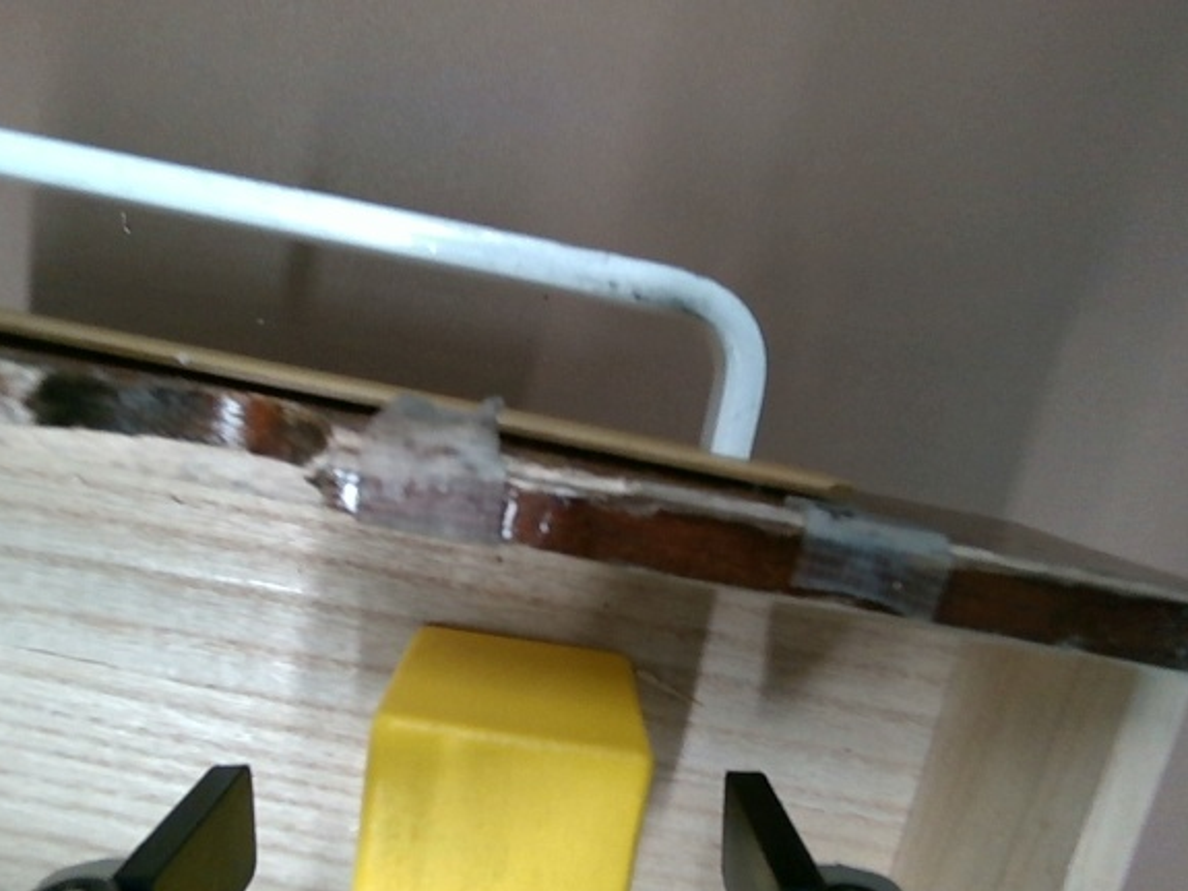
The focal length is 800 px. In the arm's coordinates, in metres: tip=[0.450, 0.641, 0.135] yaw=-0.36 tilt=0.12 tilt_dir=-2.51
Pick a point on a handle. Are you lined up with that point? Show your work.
Handle: at (501, 249)
Where the gripper would land: (495, 790)
Error right in the picture ~ 0.004 m
Error up in the picture ~ 0.106 m
Picture right, in the arm's axes = (cos(yaw), sin(yaw)) = (cos(-0.36), sin(-0.36)) = (0.936, -0.352)
Picture up, in the arm's axes = (-sin(yaw), cos(yaw)) = (0.352, 0.936)
Move = error right * picture right + error up * picture up = 0.004 * (0.936, -0.352) + 0.106 * (0.352, 0.936) = (0.041, 0.098) m
New position = tip + move = (0.450, 0.641) + (0.041, 0.098) = (0.491, 0.739) m
Distance to move = sqrt(0.041**2 + 0.098**2) = 0.106 m
Lined up (within 0.02 m)? 0.106 >= 0.02, so no
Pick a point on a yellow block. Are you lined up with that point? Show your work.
Yellow block: at (501, 807)
Where the gripper would land: (495, 790)
Error right in the picture ~ 0.005 m
Error up in the picture ~ 0.013 m (measured parallel to the ground, though from here the point appears below the landing spot)
Picture right, in the arm's axes = (cos(yaw), sin(yaw)) = (cos(-0.36), sin(-0.36)) = (0.936, -0.352)
Picture up, in the arm's axes = (-sin(yaw), cos(yaw)) = (0.352, 0.936)
Move = error right * picture right + error up * picture up = 0.005 * (0.936, -0.352) + 0.013 * (0.352, 0.936) = (0.009, 0.010) m
New position = tip + move = (0.450, 0.641) + (0.009, 0.010) = (0.459, 0.651) m
Distance to move = sqrt(0.009**2 + 0.010**2) = 0.013 m
Lined up (within 0.02 m)? 0.013 < 0.02, so yes
